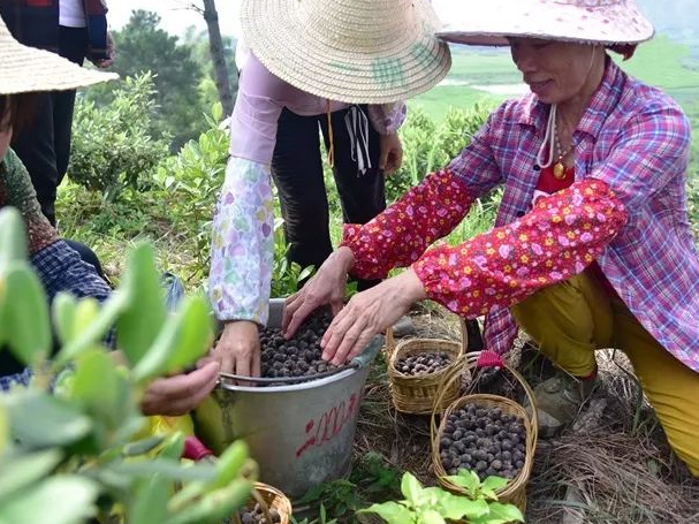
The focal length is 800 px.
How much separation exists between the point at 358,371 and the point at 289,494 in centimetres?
37

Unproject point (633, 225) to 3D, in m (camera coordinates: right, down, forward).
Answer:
(0.66, -0.08, 1.89)

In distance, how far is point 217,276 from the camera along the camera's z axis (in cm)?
181

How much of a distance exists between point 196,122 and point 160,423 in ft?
19.3

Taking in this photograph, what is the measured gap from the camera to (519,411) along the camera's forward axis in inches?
78.7

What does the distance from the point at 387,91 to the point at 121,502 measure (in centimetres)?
135

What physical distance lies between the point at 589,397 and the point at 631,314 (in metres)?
0.29

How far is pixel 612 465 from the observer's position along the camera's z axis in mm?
2027

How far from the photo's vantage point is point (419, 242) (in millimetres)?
2156

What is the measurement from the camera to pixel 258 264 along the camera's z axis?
1.84 m

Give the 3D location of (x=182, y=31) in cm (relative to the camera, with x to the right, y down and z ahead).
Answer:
(-182, -251, 870)

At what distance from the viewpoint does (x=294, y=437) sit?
5.73 ft

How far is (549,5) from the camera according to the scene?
1.75 metres

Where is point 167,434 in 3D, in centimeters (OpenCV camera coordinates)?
(-19, 18, 84)

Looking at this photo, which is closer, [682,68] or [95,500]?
[95,500]

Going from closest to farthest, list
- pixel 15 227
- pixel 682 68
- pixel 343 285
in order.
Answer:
pixel 15 227 < pixel 343 285 < pixel 682 68

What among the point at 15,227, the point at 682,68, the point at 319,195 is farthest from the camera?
the point at 682,68

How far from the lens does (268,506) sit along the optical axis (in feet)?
5.17

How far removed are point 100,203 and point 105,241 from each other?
0.41 metres

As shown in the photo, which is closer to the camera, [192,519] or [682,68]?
[192,519]

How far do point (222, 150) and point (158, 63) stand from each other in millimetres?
4692

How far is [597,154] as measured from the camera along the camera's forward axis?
1.86 metres

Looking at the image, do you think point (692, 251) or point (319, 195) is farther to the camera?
point (319, 195)
